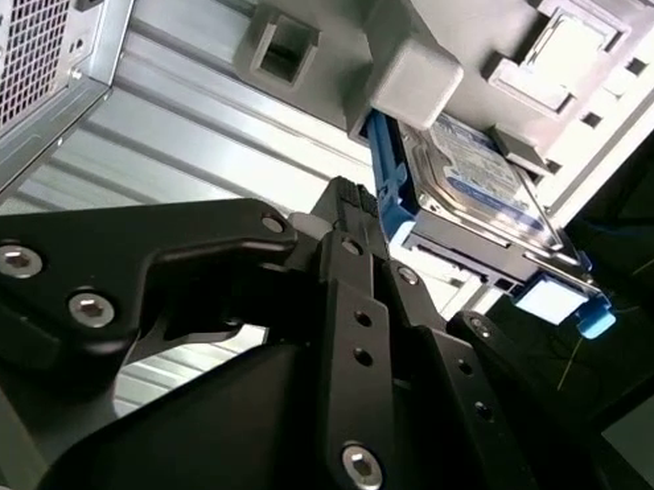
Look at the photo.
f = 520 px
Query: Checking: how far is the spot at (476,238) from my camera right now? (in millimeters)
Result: 225
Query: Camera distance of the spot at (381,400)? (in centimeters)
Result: 7.7
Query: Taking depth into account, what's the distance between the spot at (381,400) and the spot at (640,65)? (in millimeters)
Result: 352
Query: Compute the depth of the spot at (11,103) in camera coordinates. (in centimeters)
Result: 23.2
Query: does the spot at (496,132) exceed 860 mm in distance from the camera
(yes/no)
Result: No.
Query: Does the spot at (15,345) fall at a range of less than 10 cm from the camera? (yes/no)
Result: Yes.
